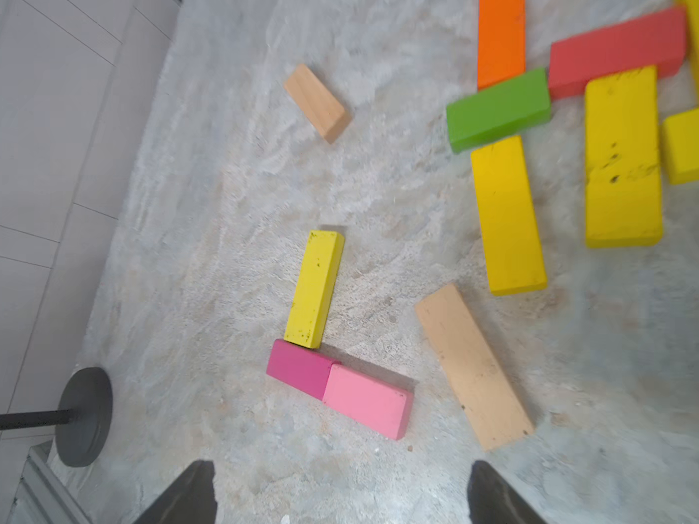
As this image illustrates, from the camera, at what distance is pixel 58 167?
500 millimetres

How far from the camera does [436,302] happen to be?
0.22m

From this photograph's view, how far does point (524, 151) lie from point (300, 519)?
0.29 metres

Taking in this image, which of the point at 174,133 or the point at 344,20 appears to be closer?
the point at 344,20

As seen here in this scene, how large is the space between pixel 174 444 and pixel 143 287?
0.20 metres

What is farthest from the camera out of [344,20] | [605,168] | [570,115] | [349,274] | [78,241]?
[78,241]

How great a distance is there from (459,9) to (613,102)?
150mm

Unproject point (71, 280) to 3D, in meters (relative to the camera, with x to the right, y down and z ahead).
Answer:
(-0.443, 0.029, 0.513)

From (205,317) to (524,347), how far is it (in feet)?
0.99

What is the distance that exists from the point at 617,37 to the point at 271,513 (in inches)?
14.93

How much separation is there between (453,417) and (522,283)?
3.47 inches

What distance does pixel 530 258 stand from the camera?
0.20m

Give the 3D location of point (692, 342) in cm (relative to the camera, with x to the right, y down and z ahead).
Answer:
(16.6, 3.7, 16.7)

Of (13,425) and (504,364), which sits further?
(13,425)

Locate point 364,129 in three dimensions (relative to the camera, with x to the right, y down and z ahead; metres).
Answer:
(0.012, -0.108, 0.304)

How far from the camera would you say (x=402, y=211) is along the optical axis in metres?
0.27

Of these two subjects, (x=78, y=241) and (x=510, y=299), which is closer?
(x=510, y=299)

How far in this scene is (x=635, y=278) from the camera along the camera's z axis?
184 mm

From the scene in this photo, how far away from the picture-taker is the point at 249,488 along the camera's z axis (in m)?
0.27

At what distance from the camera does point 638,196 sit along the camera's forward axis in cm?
18.0

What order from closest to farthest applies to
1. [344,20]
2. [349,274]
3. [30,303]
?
[349,274], [344,20], [30,303]

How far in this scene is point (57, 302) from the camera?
49.9cm

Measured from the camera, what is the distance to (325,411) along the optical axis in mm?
255
